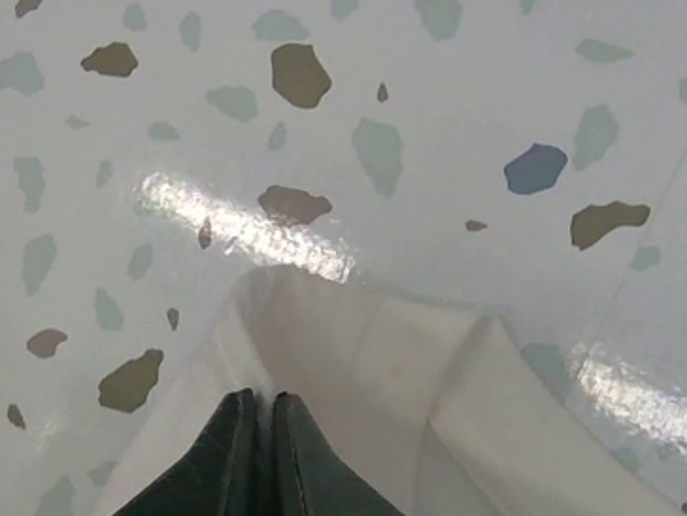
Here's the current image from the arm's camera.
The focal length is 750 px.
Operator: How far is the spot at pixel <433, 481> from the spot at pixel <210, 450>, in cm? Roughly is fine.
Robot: It comes to 10 cm.
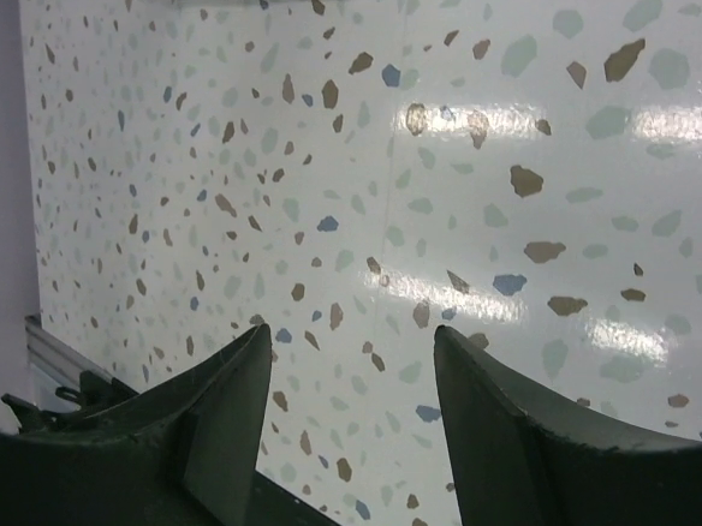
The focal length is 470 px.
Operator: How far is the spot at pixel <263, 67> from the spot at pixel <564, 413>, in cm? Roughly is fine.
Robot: It comes to 35 cm.
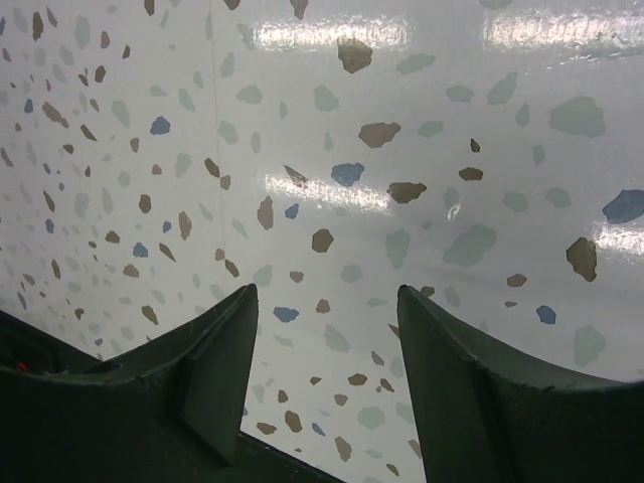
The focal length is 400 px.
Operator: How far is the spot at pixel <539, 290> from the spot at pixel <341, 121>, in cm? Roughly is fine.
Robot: It comes to 12 cm.
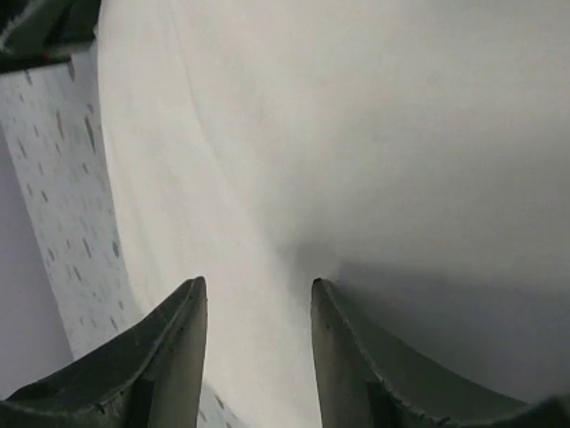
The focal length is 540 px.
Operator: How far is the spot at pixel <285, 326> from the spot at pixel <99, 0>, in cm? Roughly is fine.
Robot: It comes to 17 cm.
